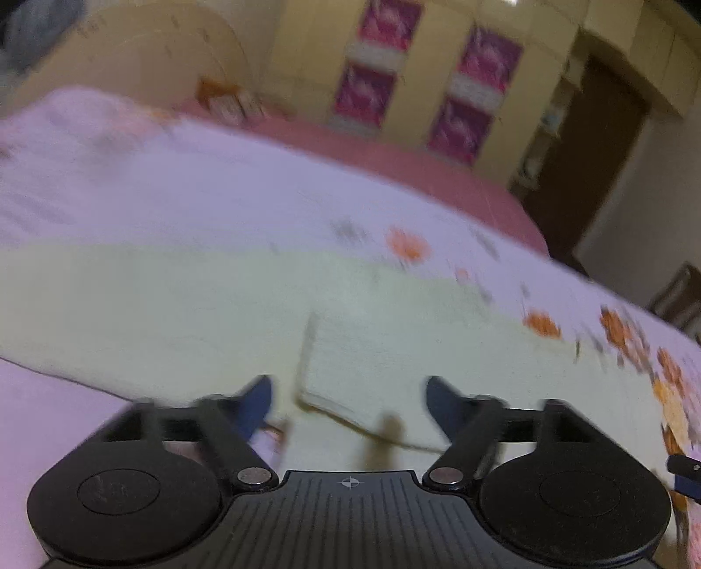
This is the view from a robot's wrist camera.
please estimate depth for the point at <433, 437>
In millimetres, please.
approximately 177 millimetres
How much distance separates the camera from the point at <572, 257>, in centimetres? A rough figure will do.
approximately 288 centimetres
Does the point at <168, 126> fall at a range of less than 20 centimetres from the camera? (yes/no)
no
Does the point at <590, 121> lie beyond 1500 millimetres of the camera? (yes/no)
yes
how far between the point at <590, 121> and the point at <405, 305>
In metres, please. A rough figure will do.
approximately 3.20 metres
